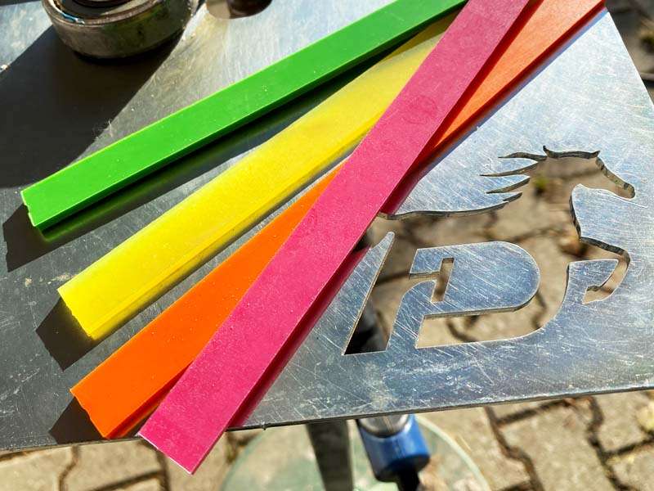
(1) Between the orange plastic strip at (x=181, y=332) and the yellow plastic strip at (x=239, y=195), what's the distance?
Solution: 0.069 m
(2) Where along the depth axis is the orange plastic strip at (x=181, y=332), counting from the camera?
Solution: 0.420 m
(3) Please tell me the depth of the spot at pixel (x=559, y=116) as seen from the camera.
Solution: 0.464 m
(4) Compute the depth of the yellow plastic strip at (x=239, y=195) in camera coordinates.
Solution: 0.449 m
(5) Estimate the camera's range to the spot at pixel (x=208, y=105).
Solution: 0.472 m
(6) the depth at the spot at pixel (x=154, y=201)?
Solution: 0.458 m
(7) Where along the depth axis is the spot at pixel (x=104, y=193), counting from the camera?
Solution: 0.454 m
